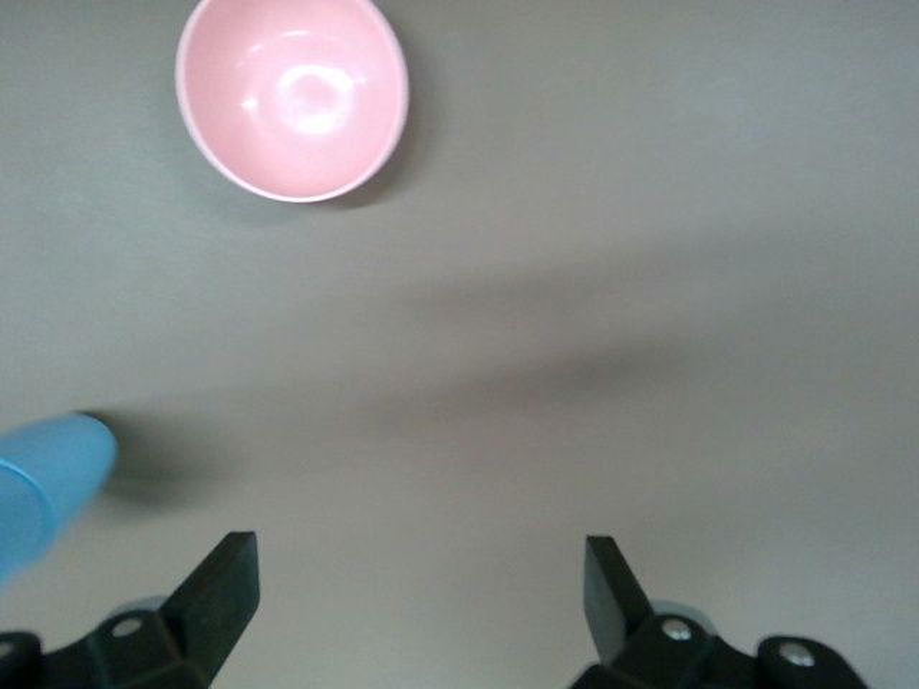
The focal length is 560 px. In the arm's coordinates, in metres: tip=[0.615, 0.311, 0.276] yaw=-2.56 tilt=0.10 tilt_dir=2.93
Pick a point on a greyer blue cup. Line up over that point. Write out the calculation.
Greyer blue cup: pixel (55, 460)
Where the gripper would land: (419, 355)
Gap right in the image ≈ -0.235 m
Gap up in the image ≈ -0.044 m
Image right, in the arm's axes = (cos(yaw), sin(yaw)) = (cos(-2.56), sin(-2.56)) = (-0.836, -0.549)
Image up, in the arm's axes = (-sin(yaw), cos(yaw)) = (0.549, -0.836)
Move = gap right × image right + gap up × image up = -0.235 × (-0.836, -0.549) + (-0.044) × (0.549, -0.836) = (0.172, 0.166) m
New position = tip + move = (0.615, 0.311) + (0.172, 0.166) = (0.787, 0.477) m
Length of the move = √(0.172² + 0.166²) = 0.239 m
Already lined up (within 0.02 m)? 0.239 ≥ 0.02, so no
